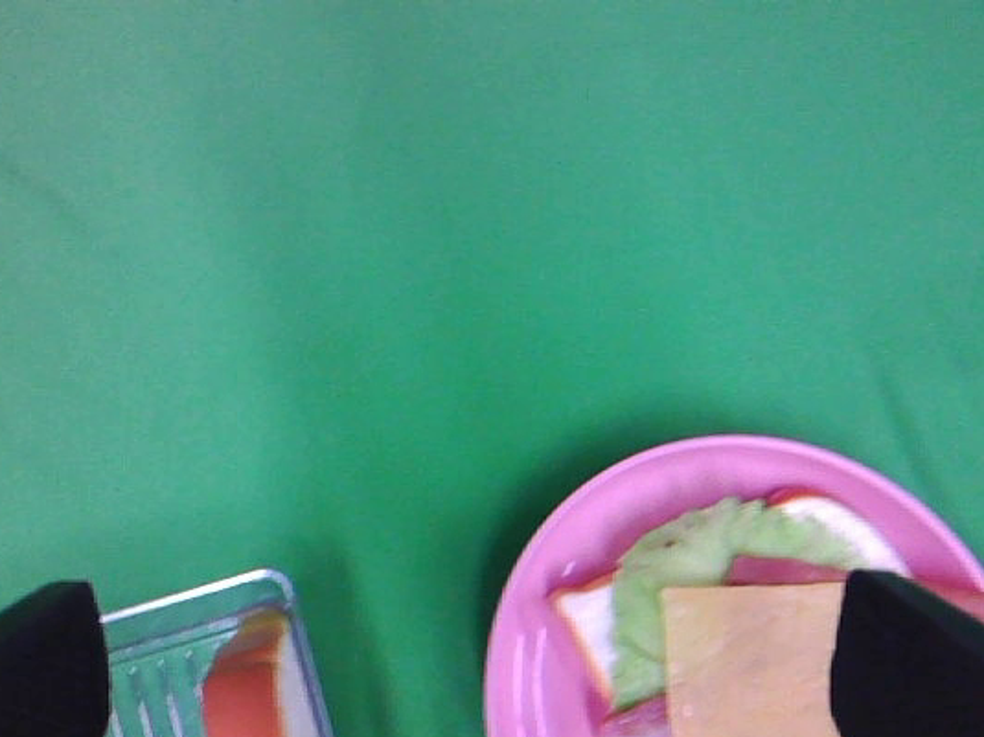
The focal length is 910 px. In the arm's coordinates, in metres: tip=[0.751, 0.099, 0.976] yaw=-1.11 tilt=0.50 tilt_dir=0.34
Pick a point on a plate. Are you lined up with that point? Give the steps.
Plate: pixel (543, 712)
Going straight down, the gripper lands at: (416, 557)
Error right in the image ~ 0.051 m
Error up in the image ~ -0.059 m
Image right, in the arm's axes = (cos(yaw), sin(yaw)) = (cos(-1.11), sin(-1.11)) = (0.445, -0.896)
Image up, in the arm's axes = (-sin(yaw), cos(yaw)) = (0.896, 0.445)
Move = error right * image right + error up * image up = 0.051 * (0.445, -0.896) + (-0.059) * (0.896, 0.445) = (-0.030, -0.072) m
Target = tip + move = (0.751, 0.099) + (-0.030, -0.072) = (0.721, 0.027) m
Distance to move = sqrt((-0.030)**2 + (-0.072)**2) = 0.078 m
Lined up (within 0.02 m)? 0.078 >= 0.02, so no
